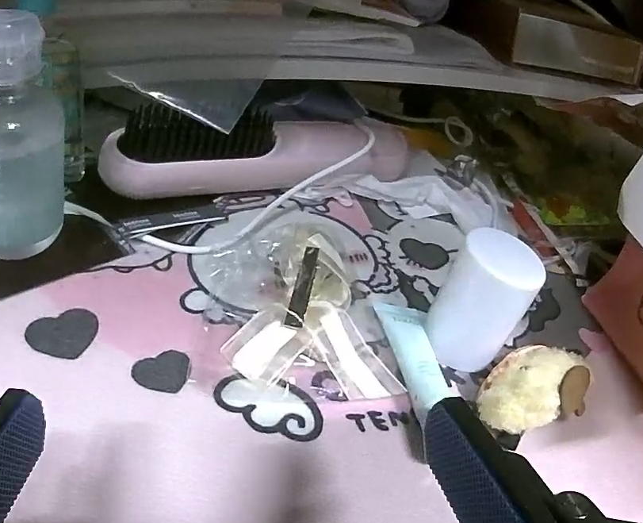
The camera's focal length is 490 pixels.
- Give the pixel coordinates of a frosted pale-green bottle.
= (8, 164)
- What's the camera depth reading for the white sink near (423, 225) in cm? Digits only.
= White sink not found.
- How far away from the viewer does pixel (312, 9) sit in cm? Digits only.
= 28.1
- Determine whether pixel (130, 196) is positioned farther from the camera than the cluttered pink cartoon-print desk near (87, 435).
= Yes.
- the depth at pixel (601, 81) in cm? Digits only.
= 35.9
